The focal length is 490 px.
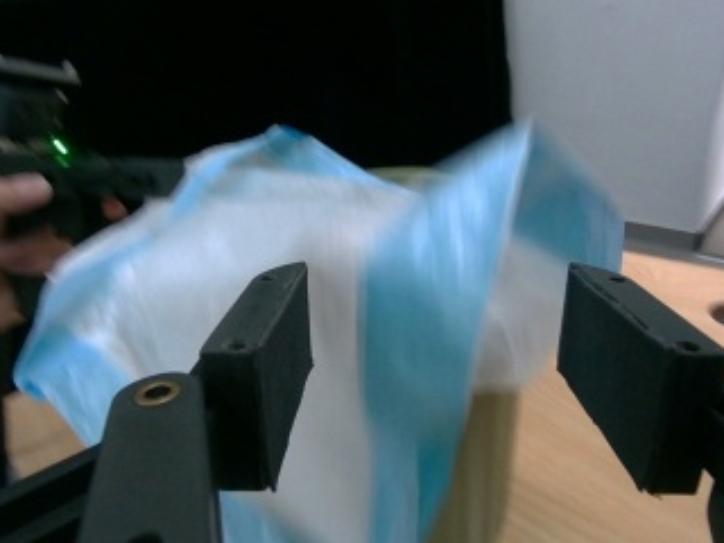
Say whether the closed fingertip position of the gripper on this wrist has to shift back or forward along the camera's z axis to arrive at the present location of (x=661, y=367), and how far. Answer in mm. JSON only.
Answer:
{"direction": "back", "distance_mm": 41}

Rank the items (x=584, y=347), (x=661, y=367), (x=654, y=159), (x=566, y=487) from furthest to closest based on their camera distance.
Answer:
(x=654, y=159) > (x=566, y=487) > (x=584, y=347) > (x=661, y=367)

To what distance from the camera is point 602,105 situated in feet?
5.611

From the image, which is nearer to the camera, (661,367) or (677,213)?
(661,367)

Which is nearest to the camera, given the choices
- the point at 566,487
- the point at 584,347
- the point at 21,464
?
the point at 584,347

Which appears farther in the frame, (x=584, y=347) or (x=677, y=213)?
(x=677, y=213)

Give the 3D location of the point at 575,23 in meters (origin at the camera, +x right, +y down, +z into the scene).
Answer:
(0.741, -0.859, 1.649)

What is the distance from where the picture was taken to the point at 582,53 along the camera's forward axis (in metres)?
1.680

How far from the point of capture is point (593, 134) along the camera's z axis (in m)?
1.776

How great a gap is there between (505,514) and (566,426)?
0.094 meters

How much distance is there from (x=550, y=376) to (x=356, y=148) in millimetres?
1363

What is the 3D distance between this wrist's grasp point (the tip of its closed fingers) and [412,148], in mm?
1634

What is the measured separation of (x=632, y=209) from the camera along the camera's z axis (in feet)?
5.896

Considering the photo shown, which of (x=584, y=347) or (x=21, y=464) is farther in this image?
(x=21, y=464)

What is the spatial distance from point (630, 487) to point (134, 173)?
0.375 metres

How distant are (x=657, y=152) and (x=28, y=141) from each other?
1854 millimetres

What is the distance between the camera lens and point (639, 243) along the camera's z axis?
5.853ft

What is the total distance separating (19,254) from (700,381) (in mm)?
359

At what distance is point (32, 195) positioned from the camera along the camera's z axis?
300 millimetres

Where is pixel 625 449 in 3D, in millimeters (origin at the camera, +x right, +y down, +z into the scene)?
(45, 31, 81)

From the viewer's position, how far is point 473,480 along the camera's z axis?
0.853 ft

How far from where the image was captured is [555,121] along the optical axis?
1.857 m

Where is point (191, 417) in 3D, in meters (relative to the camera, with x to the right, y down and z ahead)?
(-0.023, 0.019, 0.067)

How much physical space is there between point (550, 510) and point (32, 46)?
3.980 feet

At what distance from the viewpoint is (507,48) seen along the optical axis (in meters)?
1.853

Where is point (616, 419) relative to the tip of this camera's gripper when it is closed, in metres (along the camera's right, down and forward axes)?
(0.029, 0.020, -0.027)

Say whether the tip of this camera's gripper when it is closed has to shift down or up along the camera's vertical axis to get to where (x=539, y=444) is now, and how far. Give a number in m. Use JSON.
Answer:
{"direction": "down", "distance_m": 0.123}
